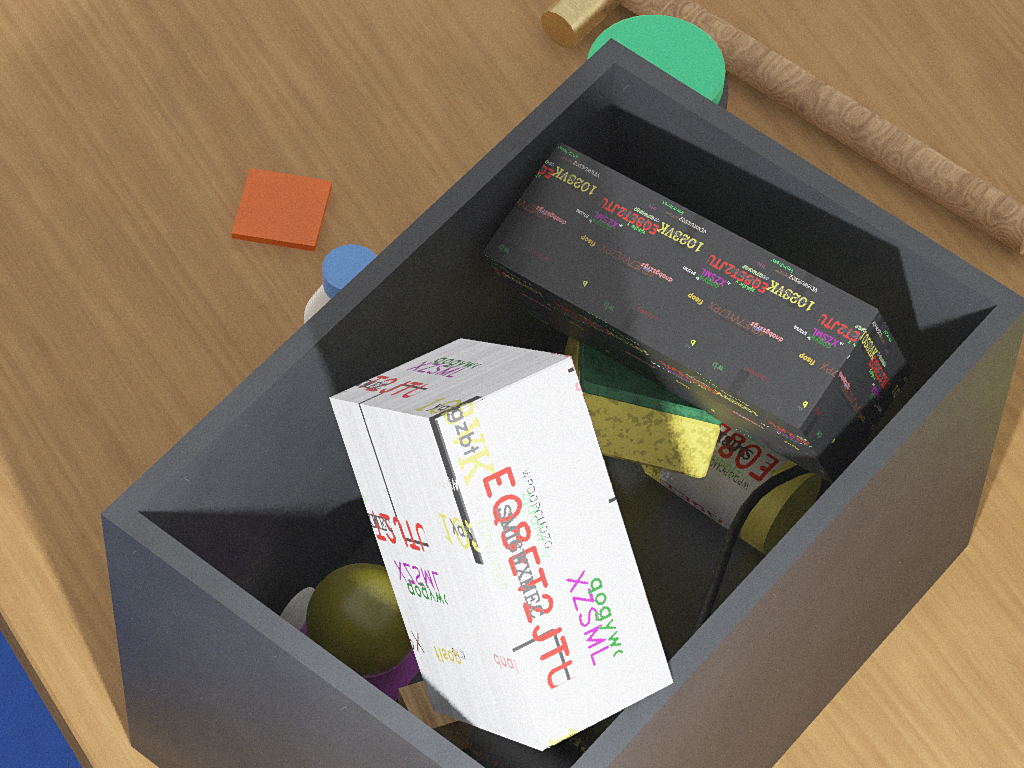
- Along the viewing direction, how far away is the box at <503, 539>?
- About 1.45 meters.
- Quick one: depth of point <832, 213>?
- About 1.67 meters.
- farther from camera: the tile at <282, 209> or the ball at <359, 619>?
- The tile.
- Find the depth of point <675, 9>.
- About 1.99 meters.
